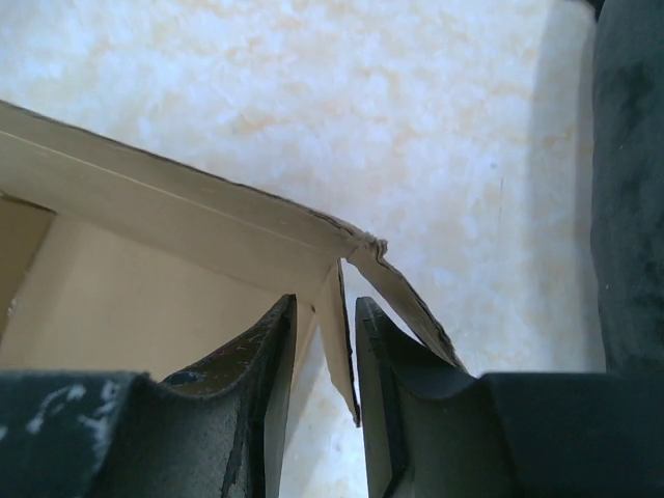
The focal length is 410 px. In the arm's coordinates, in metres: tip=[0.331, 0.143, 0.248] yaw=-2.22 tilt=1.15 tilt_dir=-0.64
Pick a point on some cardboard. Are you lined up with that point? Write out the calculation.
Cardboard: pixel (162, 256)
Spot straight below the gripper: (330, 343)
Error right in the picture ≈ -0.158 m
Error up in the picture ≈ 0.077 m
Picture right, in the arm's axes = (cos(yaw), sin(yaw)) = (cos(-2.22), sin(-2.22)) = (-0.605, -0.797)
Picture up, in the arm's axes = (-sin(yaw), cos(yaw)) = (0.797, -0.605)
Move = error right × picture right + error up × picture up = -0.158 × (-0.605, -0.797) + 0.077 × (0.797, -0.605) = (0.157, 0.079) m
New position = tip + move = (0.331, 0.143) + (0.157, 0.079) = (0.488, 0.222) m
Distance to move = √(0.157² + 0.079²) = 0.176 m
Lined up (within 0.02 m)? 0.176 ≥ 0.02, so no
